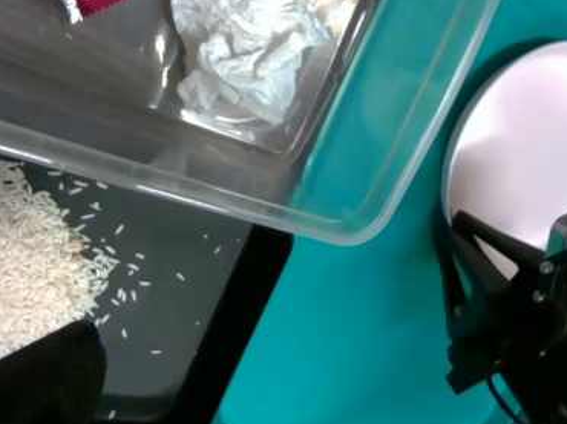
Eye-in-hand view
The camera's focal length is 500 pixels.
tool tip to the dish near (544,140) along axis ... 29 cm
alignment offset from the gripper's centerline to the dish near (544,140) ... 16 cm right, then 7 cm down
